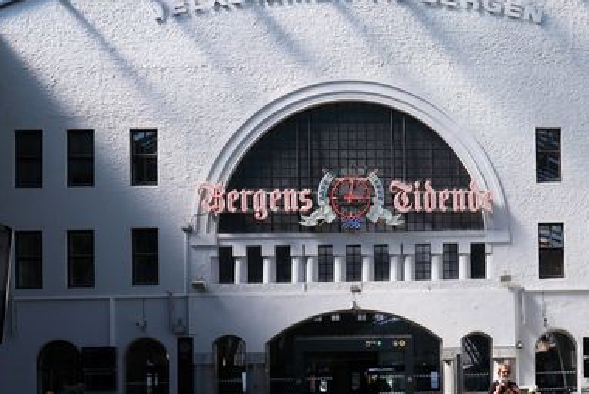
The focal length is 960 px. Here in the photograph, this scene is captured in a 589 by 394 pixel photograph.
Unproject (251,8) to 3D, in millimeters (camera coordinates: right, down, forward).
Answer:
(-1440, -6412, 32952)

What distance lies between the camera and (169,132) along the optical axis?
32.5 metres

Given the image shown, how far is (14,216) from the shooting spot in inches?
1279

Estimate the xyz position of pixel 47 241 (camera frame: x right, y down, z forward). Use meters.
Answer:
(-8.19, 1.47, 32.25)

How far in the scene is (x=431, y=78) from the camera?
32.2 meters

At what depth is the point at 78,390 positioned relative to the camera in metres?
28.4

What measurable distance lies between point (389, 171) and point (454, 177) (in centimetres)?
221

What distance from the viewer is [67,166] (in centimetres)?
3265

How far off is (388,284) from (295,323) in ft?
10.9

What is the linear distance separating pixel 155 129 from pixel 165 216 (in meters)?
2.96

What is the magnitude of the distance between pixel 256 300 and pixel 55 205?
24.4 ft

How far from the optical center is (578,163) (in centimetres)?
3191

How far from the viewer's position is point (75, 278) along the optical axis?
32.3m

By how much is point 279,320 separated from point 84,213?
7.45 m

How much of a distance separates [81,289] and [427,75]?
535 inches

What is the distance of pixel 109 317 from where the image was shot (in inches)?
1250

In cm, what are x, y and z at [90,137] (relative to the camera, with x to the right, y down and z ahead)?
(-687, -201, 3289)

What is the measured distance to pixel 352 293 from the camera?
104 feet
